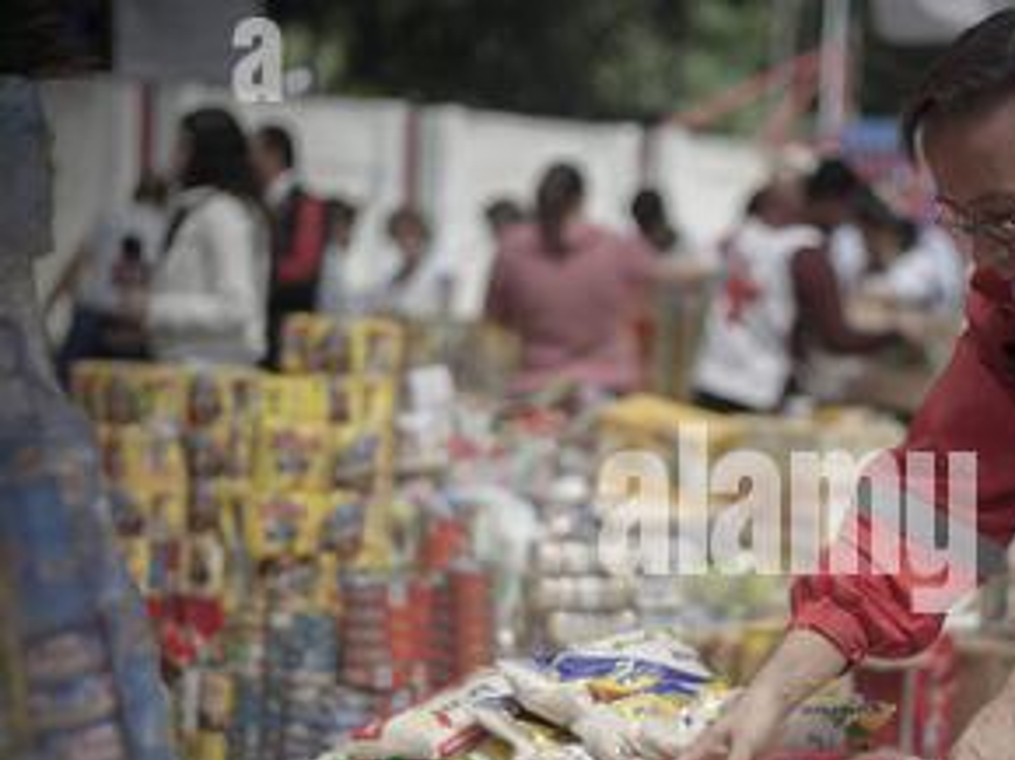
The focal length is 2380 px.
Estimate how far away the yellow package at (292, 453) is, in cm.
706.6
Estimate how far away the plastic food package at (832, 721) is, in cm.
346.9
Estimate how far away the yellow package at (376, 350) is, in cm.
764.1
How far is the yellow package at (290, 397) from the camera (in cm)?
713.3
